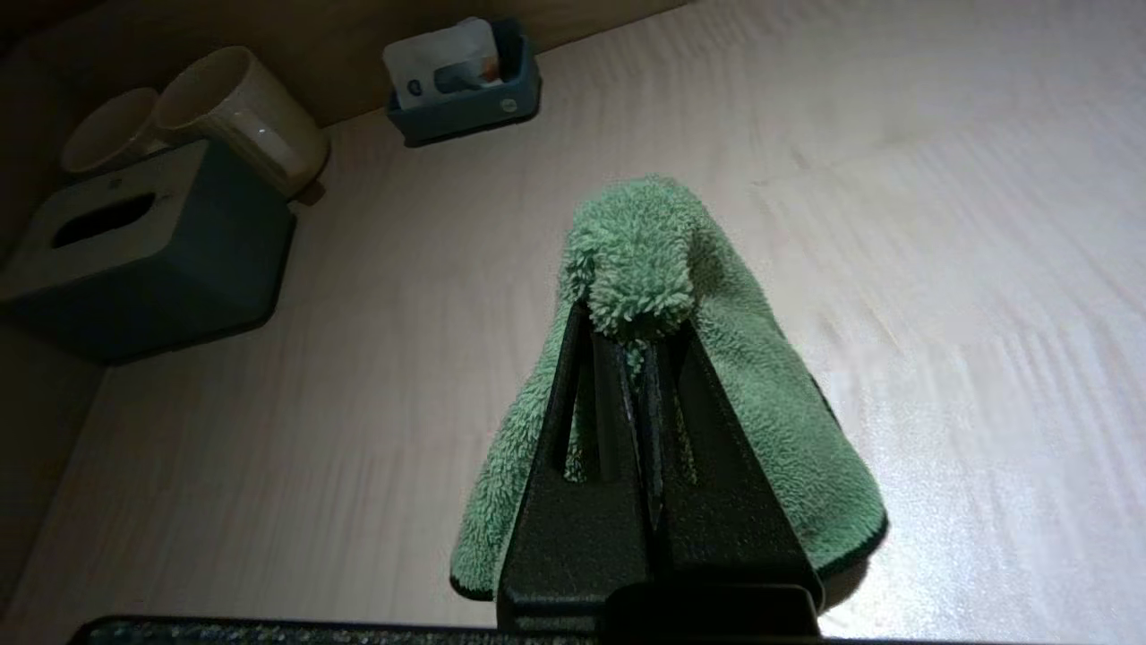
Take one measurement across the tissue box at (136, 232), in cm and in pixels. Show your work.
Physical size ≈ 13.1 cm
Edge pixels: (117, 171), (173, 346)
Size in pixels = √((173 − 117)² + (346 − 171)²) = 184 px
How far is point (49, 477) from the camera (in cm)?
40.7
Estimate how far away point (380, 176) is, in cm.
47.4
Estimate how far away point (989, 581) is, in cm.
22.7
